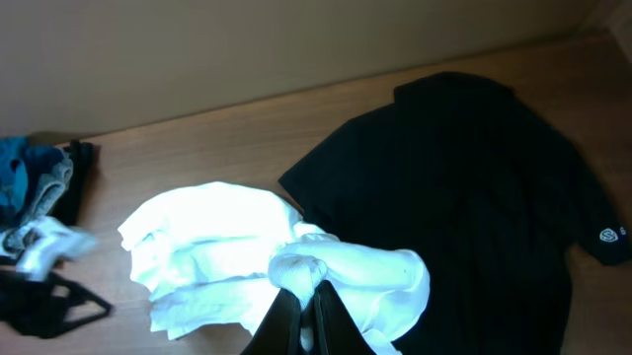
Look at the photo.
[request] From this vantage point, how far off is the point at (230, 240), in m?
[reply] It's about 0.502 metres away.
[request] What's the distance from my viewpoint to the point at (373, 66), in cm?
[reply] Close to 59.7 centimetres.
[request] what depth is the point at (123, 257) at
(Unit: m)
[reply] 0.597 metres, roughly.
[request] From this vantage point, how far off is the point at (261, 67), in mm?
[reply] Approximately 572 millimetres.
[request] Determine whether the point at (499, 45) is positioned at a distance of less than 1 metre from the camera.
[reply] Yep.
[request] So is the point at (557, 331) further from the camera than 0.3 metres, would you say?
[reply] Yep.
